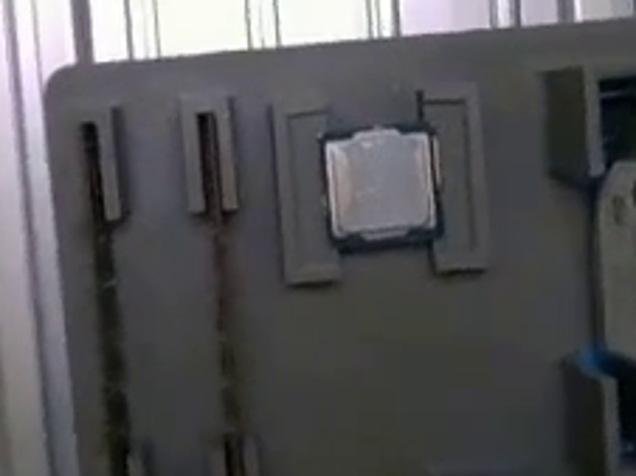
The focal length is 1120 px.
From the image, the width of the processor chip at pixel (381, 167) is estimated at 3.4 cm.
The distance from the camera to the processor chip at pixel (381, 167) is 34.3 cm.
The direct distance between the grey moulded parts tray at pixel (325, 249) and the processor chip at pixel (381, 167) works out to 3.1 cm.
